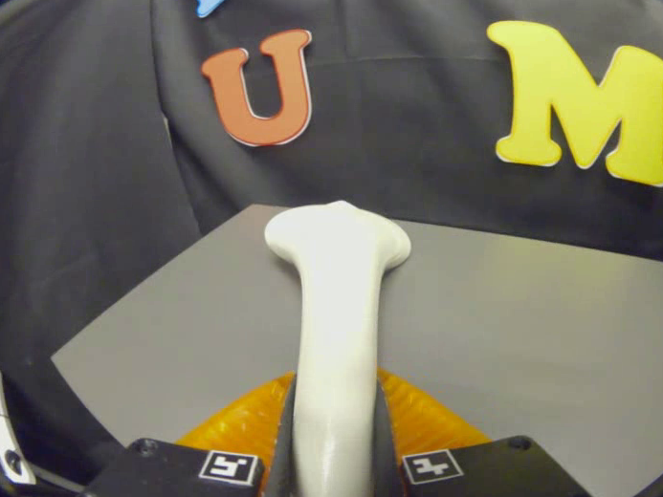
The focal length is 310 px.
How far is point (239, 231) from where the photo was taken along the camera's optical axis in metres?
0.31

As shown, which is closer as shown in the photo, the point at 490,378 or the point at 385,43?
the point at 490,378

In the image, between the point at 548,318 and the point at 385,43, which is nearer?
the point at 548,318

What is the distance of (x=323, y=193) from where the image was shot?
0.66 meters

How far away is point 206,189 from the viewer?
761mm

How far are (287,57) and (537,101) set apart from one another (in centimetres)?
46.8

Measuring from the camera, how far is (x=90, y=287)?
56.6 cm

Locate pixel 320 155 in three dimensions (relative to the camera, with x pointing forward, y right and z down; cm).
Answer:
(60.8, -2.4, -22.0)

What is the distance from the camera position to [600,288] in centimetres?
17.6

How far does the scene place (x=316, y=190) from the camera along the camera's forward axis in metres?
0.67

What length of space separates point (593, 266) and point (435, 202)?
395 millimetres

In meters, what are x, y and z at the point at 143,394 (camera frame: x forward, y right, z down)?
(0.134, -0.110, 0.096)

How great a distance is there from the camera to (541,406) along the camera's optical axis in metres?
0.11

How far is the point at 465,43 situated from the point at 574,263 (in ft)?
1.41

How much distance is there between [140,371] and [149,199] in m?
0.67

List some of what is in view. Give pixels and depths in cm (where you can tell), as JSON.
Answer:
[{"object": "white steamer handle", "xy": [335, 352]}, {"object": "grey table", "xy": [562, 362], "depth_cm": 13.1}]

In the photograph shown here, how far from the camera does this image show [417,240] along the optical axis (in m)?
0.27
